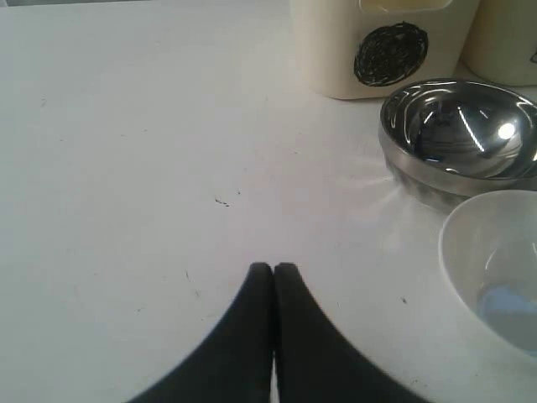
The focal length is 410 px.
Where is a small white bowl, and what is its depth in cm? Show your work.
Location: (495, 278)
Opposite edges: (487, 193), (487, 326)
Size in the image = 326 - 193 = 133 px
Actual size ≈ 7.7 cm
Depth = focal length · actual size / size in the image = 410 · 7.7 / 133 = 23.7 cm
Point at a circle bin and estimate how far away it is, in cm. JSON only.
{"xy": [377, 50], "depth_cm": 37.6}
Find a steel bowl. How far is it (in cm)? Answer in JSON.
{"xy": [457, 135], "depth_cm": 32.1}
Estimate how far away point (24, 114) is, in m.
0.422
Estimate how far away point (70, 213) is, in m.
0.312
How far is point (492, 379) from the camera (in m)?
0.214
